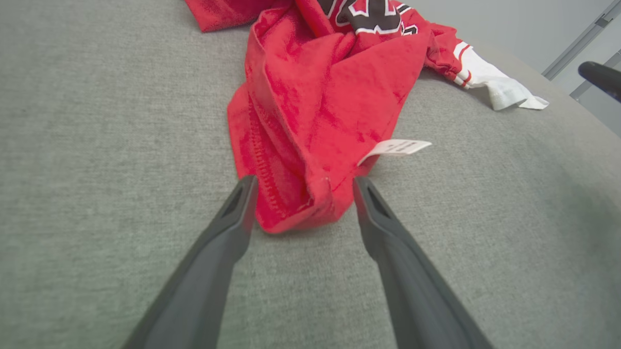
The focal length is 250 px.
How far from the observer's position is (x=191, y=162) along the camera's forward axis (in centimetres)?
11.9

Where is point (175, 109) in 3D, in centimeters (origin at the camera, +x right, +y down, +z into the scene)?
(-7.2, -3.4, 13.2)

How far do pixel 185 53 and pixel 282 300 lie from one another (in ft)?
0.52

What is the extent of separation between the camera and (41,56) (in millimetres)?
128

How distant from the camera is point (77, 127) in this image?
0.11 metres

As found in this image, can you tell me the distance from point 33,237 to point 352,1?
0.742ft

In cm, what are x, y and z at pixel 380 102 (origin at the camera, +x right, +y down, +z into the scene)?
(4.7, -4.8, 16.7)

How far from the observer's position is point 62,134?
108 millimetres

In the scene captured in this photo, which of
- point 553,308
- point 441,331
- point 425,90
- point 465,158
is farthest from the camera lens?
point 425,90

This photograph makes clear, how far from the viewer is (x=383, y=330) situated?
10.2 centimetres

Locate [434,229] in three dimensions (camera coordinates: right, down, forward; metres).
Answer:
(0.070, 0.031, 0.142)

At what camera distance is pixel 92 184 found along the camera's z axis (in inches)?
3.99

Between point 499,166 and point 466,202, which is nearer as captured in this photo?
point 466,202

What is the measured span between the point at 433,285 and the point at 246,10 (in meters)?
0.21

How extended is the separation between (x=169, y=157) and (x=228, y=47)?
104 millimetres

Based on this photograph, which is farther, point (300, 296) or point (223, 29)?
point (223, 29)

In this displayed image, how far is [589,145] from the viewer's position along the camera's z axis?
28.4 cm

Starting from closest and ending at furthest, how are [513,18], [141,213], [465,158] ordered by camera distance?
[141,213], [465,158], [513,18]

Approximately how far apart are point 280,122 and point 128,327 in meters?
0.10

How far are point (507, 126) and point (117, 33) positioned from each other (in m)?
0.33

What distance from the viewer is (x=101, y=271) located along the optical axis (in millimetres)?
89

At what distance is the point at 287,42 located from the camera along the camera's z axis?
0.562 ft
